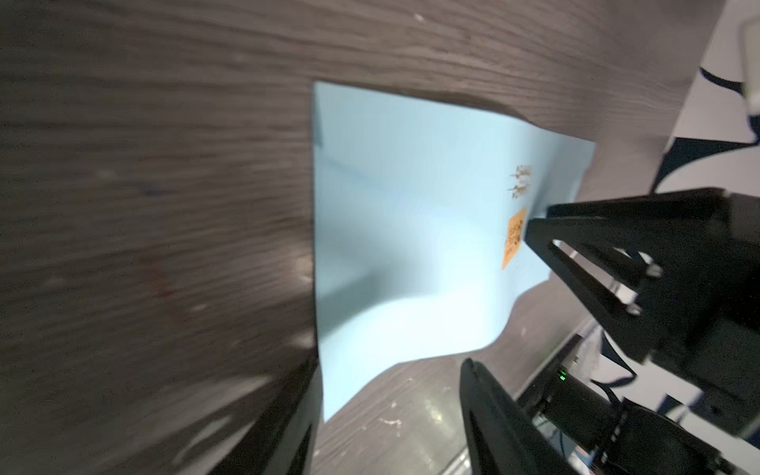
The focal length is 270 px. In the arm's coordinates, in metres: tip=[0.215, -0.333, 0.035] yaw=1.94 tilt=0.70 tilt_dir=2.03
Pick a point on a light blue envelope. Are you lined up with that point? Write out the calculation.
Light blue envelope: pixel (420, 189)
Going straight down, the gripper lands at: (356, 348)
Offset right in the image ~ 0.027 m
Offset up in the image ~ 0.058 m
Image right, in the arm's axes = (cos(yaw), sin(yaw)) = (cos(1.94), sin(1.94)) = (-0.361, 0.933)
Image up, in the arm's axes = (-sin(yaw), cos(yaw)) = (-0.933, -0.361)
Move = offset right * image right + offset up * image up = 0.027 * (-0.361, 0.933) + 0.058 * (-0.933, -0.361) = (-0.064, 0.004) m
Target = tip + move = (0.215, -0.333) + (-0.064, 0.004) = (0.151, -0.329) m
Distance to move = sqrt((-0.064)**2 + 0.004**2) = 0.064 m
Lined up (within 0.02 m)? 0.064 >= 0.02, so no
